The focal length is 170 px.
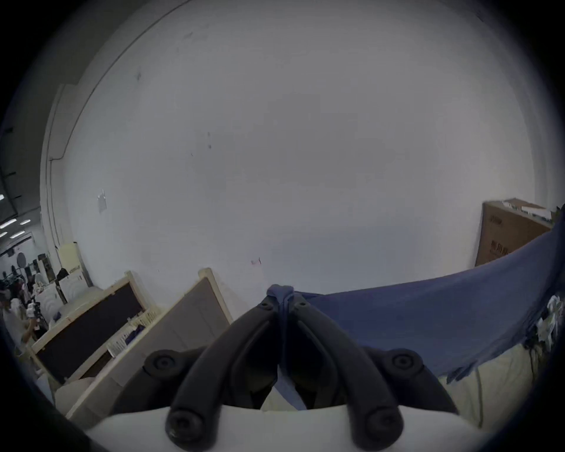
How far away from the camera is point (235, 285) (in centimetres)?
78.8

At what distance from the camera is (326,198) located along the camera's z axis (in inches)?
23.69

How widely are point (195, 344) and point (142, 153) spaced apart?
104.4 cm

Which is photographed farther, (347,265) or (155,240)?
(155,240)

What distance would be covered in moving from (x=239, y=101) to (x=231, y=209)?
0.466 metres

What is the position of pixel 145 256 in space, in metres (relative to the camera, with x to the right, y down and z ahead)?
(-0.941, 0.201, 0.888)

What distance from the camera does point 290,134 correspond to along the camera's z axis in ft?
1.840

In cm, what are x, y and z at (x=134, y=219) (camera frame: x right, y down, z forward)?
(-97.8, -4.7, 82.5)

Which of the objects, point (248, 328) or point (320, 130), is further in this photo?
point (320, 130)

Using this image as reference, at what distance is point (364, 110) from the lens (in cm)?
48.0

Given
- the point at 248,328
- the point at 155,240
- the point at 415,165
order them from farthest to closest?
the point at 155,240 > the point at 415,165 > the point at 248,328

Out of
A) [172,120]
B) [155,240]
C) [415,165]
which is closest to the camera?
[415,165]

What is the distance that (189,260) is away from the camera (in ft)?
2.636

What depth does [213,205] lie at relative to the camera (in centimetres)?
69.2

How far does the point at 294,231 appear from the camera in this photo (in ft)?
2.161

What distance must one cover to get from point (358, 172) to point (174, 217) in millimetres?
872

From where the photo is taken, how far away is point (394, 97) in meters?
0.429

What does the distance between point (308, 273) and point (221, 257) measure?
41.2 centimetres

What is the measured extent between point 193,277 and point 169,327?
408 mm

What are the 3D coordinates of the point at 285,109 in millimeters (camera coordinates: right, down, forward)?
(11, -446, 535)

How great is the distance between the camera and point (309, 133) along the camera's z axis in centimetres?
54.7

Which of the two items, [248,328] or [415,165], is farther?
[415,165]

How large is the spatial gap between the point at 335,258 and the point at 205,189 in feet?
2.079
